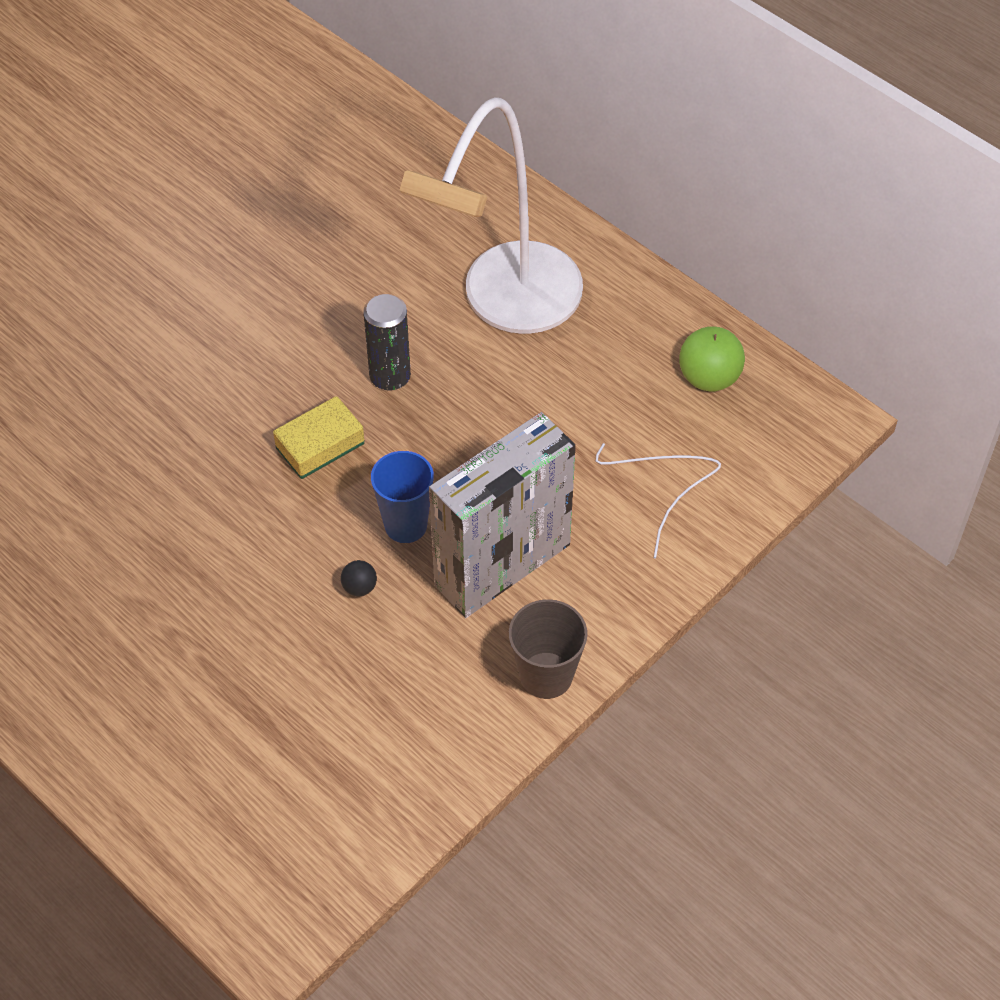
d(the sponge at pixel (319,437), the cup at pixel (547,645)): 1.3 feet
d(the surface at (387,494), the can at pixel (387,342)): 0.6 feet
d(the surface at (753,308), the surface at (538,305)): 2.2 feet
d(the surface at (368,323), the surface at (98,49)): 2.5 feet
d(the surface at (510,514), the surface at (681,289)): 1.8 feet
the can at pixel (387,342) z distance from camera: 7.6 feet
the cup at pixel (547,645) depth: 7.1 feet
depth to the sponge at pixel (319,437): 7.6 feet
